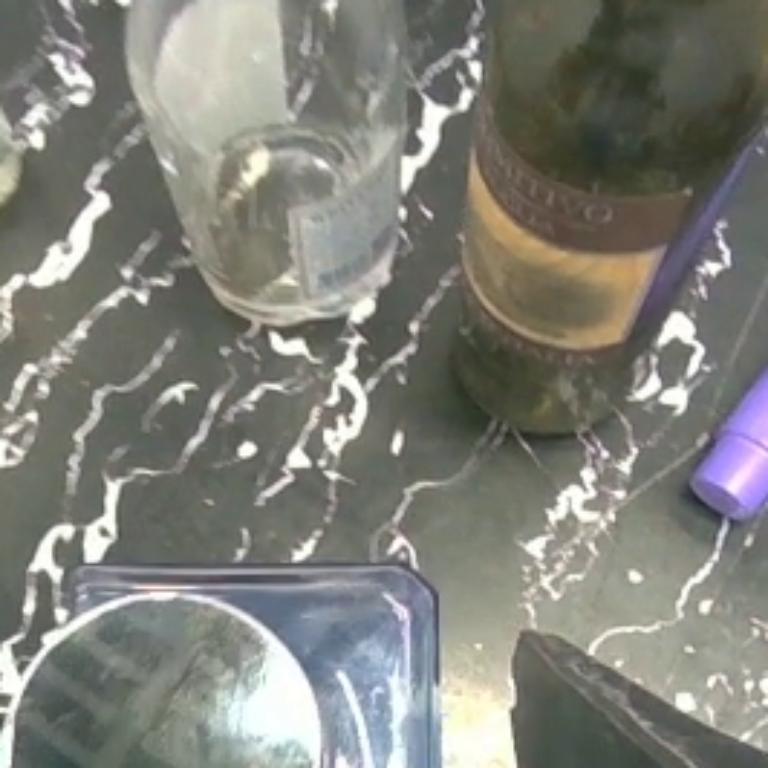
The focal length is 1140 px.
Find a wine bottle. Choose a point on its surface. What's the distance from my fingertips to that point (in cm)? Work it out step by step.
Where the fingertips would meet: at (221, 667), depth ~ 14.9 cm
Wine bottle: at (645, 30), depth ~ 24.9 cm
Forward = object depth - fingertip depth = 24.9 - 14.9 = 10.0 cm
Right of the fingertips ~ 9.3 cm
Down from the fingertips ~ -12.8 cm
Straight-line distance = sqrt(forward**2 + right**2 + down**2) = sqrt(10.0**2 + 9.3**2 + (-12.8)**2) = 18.7 cm
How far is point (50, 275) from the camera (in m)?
0.491
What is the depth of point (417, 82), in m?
0.496
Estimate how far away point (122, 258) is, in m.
0.489
